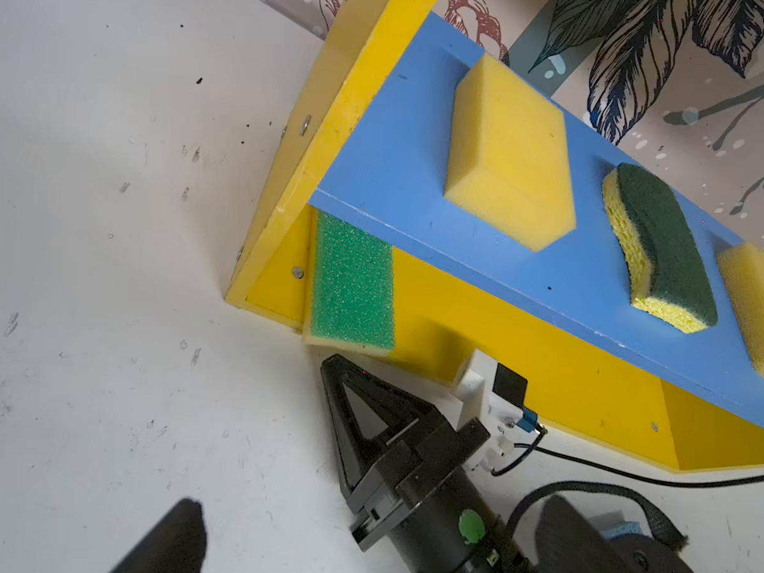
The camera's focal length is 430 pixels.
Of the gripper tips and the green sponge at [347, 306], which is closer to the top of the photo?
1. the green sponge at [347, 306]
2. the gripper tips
1. the green sponge at [347, 306]
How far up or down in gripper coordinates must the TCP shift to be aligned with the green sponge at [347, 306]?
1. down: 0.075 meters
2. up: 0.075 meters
1. down: 0.075 meters
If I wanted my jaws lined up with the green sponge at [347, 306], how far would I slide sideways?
Left: 0.012 meters
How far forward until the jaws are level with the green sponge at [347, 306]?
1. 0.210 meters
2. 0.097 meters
1. 0.210 meters
